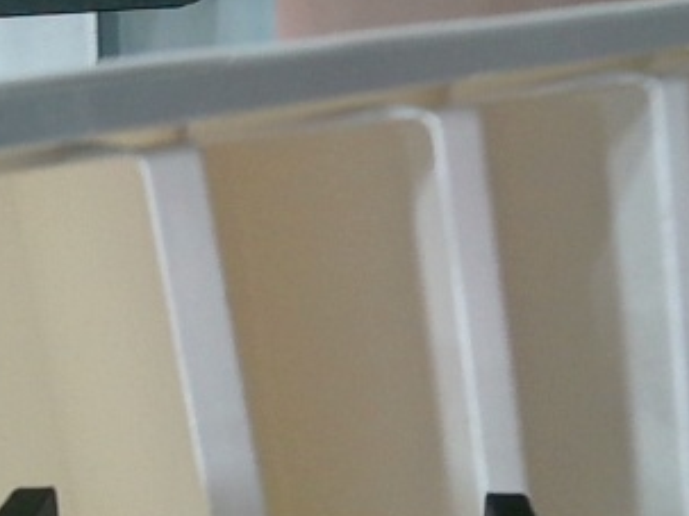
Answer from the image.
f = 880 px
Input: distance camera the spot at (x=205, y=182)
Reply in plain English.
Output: That's 7.0 inches.
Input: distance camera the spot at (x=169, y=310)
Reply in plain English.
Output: That's 7.1 inches.
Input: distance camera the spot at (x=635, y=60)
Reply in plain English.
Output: That's 8.9 inches.
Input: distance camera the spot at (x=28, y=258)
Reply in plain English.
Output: That's 7.3 inches.
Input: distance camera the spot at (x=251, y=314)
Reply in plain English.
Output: That's 7.7 inches.
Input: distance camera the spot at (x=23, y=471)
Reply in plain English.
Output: That's 7.6 inches.
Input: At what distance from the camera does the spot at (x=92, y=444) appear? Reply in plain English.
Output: Close to 7.8 inches.
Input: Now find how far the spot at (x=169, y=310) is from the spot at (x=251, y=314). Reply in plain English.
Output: That's roughly 0.8 inches.
